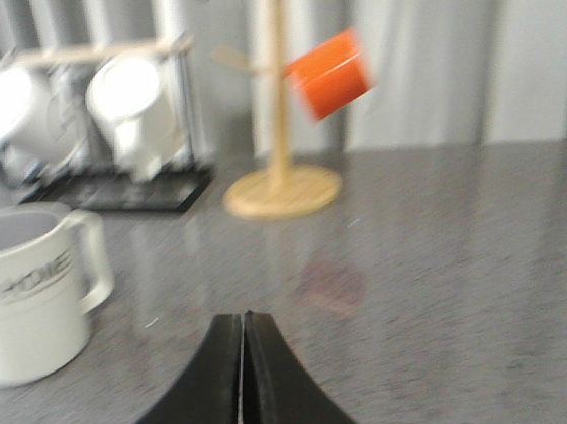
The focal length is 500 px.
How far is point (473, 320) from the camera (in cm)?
35.3
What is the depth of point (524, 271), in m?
0.41
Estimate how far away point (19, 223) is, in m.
0.38
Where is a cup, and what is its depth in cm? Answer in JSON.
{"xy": [8, 272], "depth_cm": 31.5}
